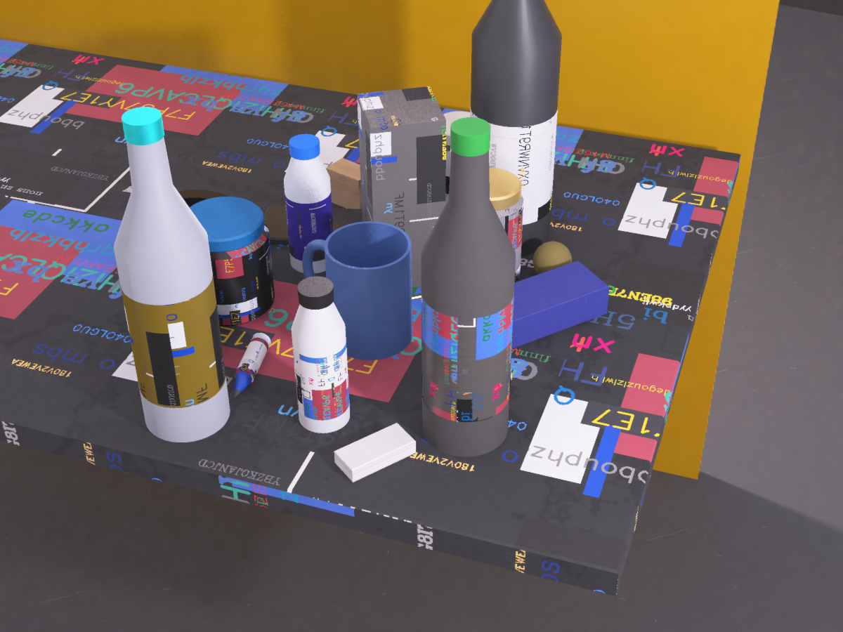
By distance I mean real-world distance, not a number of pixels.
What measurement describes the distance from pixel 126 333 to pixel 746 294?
54.46 inches

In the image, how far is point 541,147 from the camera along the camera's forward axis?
127.9 centimetres

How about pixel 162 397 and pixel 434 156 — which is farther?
pixel 434 156

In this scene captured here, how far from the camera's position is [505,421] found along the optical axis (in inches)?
43.59

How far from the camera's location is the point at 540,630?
1.703 metres

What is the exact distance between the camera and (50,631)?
5.602ft

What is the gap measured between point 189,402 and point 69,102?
0.696 meters

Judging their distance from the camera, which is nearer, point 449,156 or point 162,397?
point 162,397

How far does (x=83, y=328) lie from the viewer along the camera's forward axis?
1.253 metres

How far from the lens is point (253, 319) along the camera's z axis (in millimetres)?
1253

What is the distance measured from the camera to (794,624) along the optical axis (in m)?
1.708

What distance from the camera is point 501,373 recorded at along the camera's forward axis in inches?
41.87

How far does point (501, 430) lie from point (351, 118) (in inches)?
24.57

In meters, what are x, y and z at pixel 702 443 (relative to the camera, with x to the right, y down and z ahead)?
(0.417, 0.189, 1.887)

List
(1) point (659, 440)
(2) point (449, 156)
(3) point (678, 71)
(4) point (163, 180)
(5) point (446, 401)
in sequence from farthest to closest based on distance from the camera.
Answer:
(3) point (678, 71)
(2) point (449, 156)
(1) point (659, 440)
(5) point (446, 401)
(4) point (163, 180)

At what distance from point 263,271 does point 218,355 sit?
16.0 centimetres

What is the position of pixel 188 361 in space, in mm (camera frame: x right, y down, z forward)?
(-196, 38, 1069)
